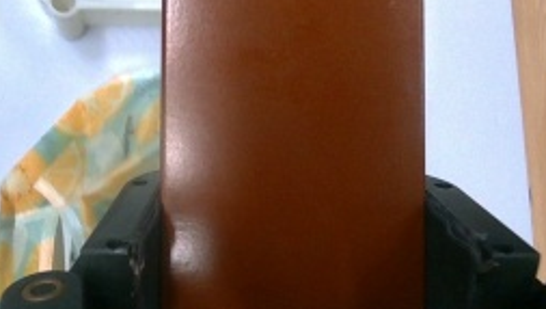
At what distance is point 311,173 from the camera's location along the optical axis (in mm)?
84

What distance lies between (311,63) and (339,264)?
1.42 inches

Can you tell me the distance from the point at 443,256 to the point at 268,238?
0.095ft

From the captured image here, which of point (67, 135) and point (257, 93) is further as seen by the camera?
point (67, 135)

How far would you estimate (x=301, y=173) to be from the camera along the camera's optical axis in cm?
8.4

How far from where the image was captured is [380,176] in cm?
8.5

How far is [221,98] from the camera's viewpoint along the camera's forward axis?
3.33 inches

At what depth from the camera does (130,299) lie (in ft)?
0.22

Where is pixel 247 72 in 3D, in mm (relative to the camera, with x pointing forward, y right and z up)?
(85, -5, 15)

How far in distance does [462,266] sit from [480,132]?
0.33 meters

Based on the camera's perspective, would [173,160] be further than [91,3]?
No

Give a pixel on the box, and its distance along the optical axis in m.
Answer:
(290, 143), 0.085 m

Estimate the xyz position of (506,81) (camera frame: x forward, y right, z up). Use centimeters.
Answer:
(38.6, 18.2, 5.7)

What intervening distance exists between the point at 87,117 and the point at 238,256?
217 mm

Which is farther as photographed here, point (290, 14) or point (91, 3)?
point (91, 3)

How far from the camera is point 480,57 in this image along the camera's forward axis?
381mm

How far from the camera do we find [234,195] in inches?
3.26

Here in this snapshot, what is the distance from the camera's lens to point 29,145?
27.0 cm
